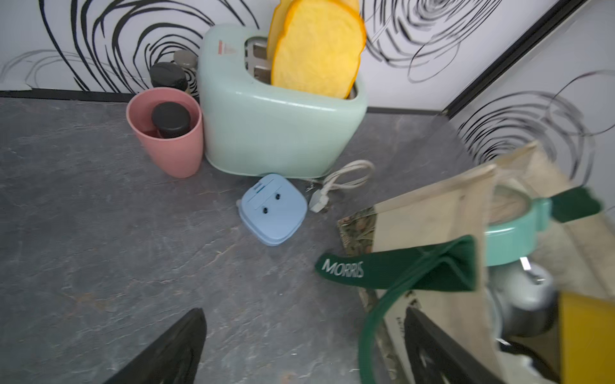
Is the mint toaster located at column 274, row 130 sitting left or right of the fingertips?

Left.

Give the along-axis distance from the fingertip plane to the mint toaster. (in cm)

Approximately 22.0cm.

Would the jaws have to travel up or down in the wrist-cam image to be aimed directly at the mint toaster?

Up.

